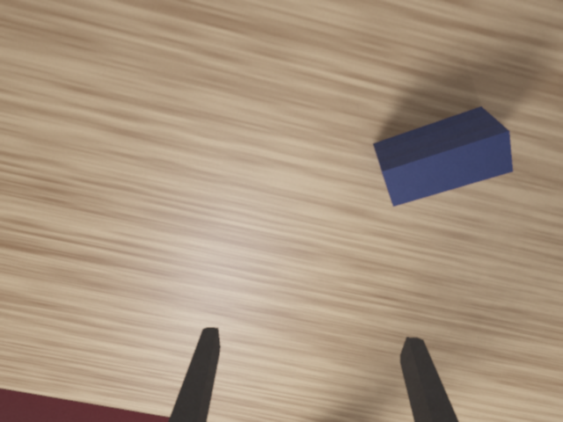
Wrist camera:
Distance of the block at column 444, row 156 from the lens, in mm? It's roughly 206 mm from the lens.
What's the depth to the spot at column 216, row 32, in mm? It's 212 mm away.
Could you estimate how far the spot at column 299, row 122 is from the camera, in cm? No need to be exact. 24 cm from the camera.
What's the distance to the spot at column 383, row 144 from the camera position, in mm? 238 mm.
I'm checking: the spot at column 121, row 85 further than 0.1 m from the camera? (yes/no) Yes
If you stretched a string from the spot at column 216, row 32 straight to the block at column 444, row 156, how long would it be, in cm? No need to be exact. It comes to 15 cm.
